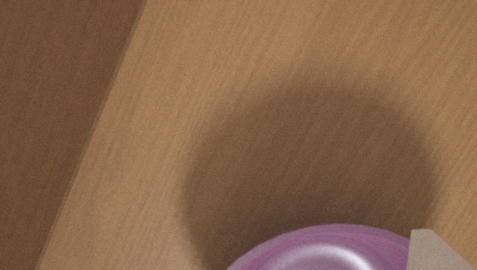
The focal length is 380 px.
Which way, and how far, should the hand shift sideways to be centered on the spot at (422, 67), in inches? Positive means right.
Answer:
3.1
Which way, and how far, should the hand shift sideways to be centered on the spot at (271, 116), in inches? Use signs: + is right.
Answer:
0.9
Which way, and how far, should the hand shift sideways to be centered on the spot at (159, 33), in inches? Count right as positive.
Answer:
-0.7
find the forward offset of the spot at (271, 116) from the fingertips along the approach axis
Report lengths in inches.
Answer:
2.7
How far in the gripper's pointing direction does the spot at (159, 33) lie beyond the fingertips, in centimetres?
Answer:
6.9
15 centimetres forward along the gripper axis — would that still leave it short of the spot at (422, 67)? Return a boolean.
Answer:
False
